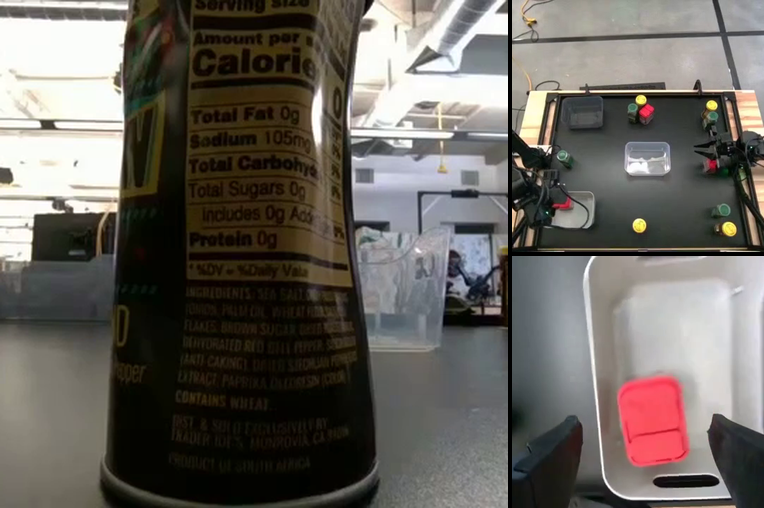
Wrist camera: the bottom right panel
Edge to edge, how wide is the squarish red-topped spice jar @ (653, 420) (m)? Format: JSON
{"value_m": 0.05}
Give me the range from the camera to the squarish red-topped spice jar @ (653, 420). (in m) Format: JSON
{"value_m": 0.17}
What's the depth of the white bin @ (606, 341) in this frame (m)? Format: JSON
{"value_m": 0.24}
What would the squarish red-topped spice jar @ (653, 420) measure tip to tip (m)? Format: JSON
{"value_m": 0.07}
